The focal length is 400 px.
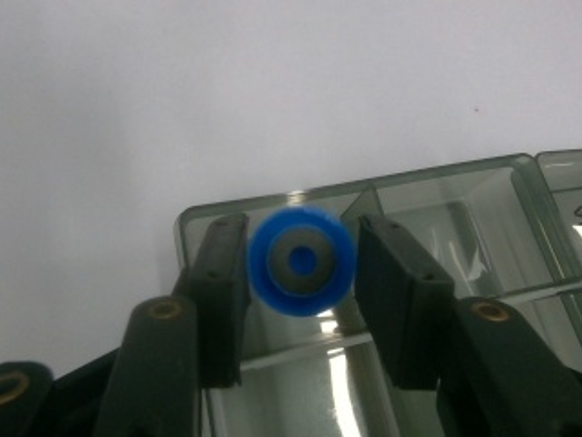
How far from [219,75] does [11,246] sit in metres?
0.12

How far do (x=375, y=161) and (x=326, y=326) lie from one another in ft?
0.26

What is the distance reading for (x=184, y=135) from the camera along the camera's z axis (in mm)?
175

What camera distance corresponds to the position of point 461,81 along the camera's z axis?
213mm

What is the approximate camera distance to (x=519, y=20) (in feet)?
0.77

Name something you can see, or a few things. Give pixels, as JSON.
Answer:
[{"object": "blue ring", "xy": [302, 261]}]

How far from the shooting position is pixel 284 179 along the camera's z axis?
177mm

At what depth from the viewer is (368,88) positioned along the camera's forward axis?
20.1cm

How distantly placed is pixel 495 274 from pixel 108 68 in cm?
19.8

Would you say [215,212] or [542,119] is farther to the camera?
[542,119]

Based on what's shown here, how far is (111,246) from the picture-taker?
0.504 ft

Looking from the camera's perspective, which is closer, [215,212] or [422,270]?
[422,270]

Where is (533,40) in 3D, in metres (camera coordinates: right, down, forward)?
(0.137, -0.100, 0.231)

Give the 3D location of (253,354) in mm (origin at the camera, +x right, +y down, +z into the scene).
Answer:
(-14, 52, 150)

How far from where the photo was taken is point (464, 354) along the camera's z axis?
0.06 metres

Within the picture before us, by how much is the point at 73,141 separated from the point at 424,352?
16.0 cm

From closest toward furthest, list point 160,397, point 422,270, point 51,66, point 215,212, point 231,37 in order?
point 160,397 → point 422,270 → point 215,212 → point 51,66 → point 231,37

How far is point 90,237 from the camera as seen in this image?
15.3 centimetres
